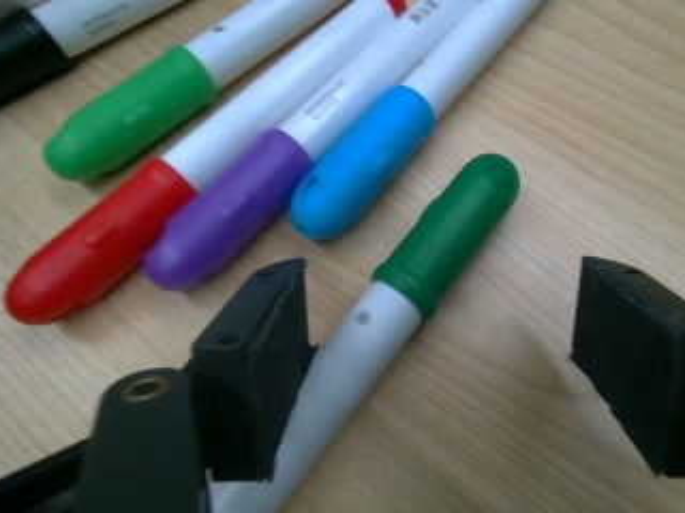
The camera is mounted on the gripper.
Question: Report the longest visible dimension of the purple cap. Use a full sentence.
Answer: Measured end to end, the purple cap is approximately 4.7 cm.

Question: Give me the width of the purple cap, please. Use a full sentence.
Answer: Side to side, the width of the purple cap is about 1.6 cm.

